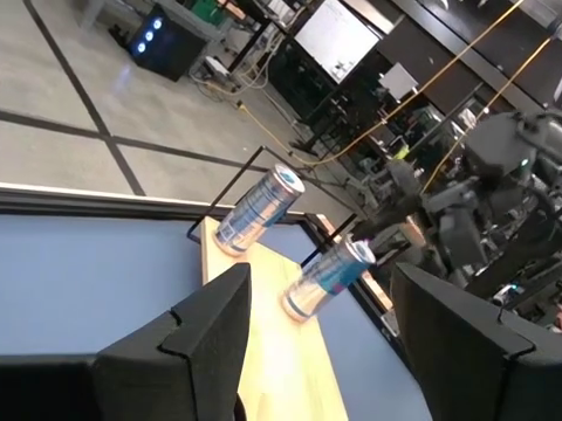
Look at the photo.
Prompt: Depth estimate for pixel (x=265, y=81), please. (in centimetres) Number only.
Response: 383.0

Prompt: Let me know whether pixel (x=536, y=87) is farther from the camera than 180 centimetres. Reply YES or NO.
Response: YES

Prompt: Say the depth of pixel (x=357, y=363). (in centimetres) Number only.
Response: 62.3

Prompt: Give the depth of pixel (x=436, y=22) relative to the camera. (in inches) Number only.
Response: 129.8

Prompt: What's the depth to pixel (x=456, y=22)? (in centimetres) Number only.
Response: 323.3

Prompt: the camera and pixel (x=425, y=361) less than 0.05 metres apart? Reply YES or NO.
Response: NO

